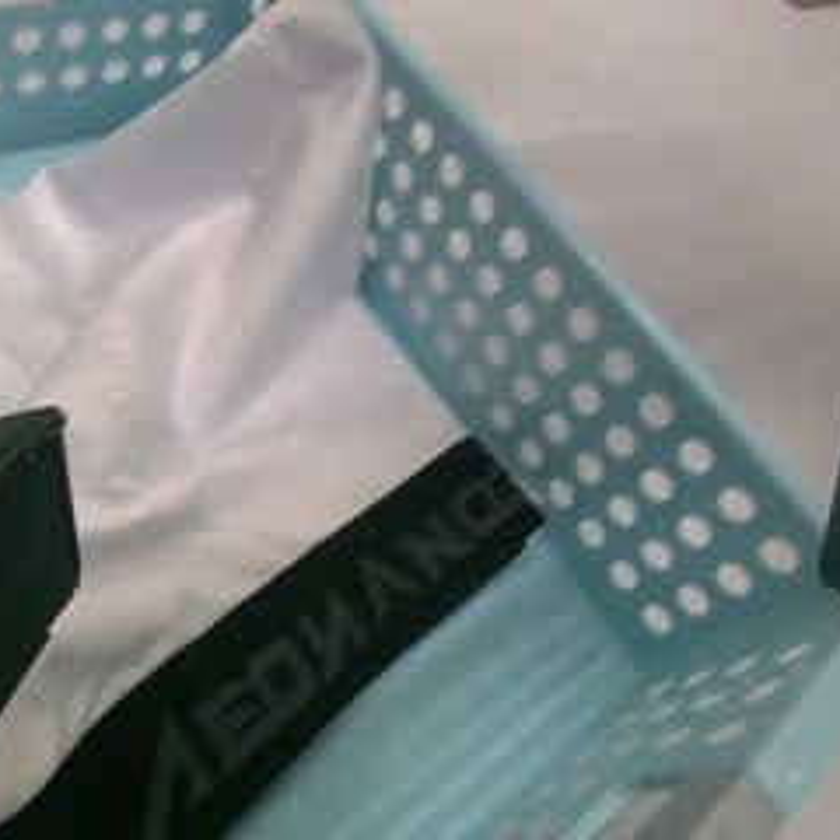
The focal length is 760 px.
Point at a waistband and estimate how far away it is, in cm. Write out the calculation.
Pixel: (327, 684)
Edge pixels: (217, 627), (317, 731)
Apparent size = √((317 - 217)² + (731 - 627)²) = 144 px
Actual size ≈ 3.7 cm
Depth = focal length · actual size / apparent size = 760 · 3.7 / 144 = 19.5 cm
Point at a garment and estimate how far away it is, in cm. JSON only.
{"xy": [155, 316], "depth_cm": 22.7}
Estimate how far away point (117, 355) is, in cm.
21.7
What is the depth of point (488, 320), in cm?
23.0
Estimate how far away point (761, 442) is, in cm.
17.9
